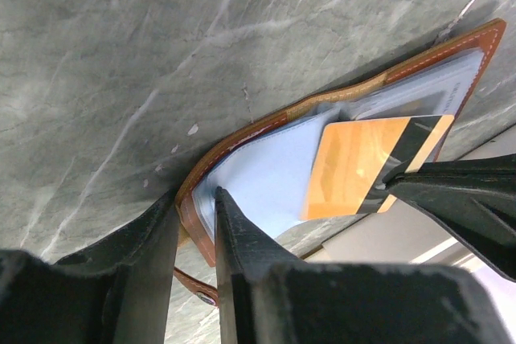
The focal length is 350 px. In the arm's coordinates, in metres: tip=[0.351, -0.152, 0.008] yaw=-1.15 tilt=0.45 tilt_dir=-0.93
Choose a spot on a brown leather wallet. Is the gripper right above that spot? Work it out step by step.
Brown leather wallet: at (483, 38)
Spot straight below the gripper: (194, 193)
Error right in the picture ~ 0.128 m
Error up in the picture ~ 0.050 m
Picture right, in the arm's axes = (cos(yaw), sin(yaw)) = (cos(-1.15), sin(-1.15)) = (0.408, -0.913)
Picture up, in the arm's axes = (-sin(yaw), cos(yaw)) = (0.913, 0.408)
Move = error right * picture right + error up * picture up = 0.128 * (0.408, -0.913) + 0.050 * (0.913, 0.408) = (0.098, -0.096) m
Goal = tip + move = (0.351, -0.152) + (0.098, -0.096) = (0.449, -0.248) m
Length of the move = sqrt(0.098**2 + (-0.096)**2) = 0.137 m
Lined up (within 0.02 m)? 0.137 >= 0.02, so no
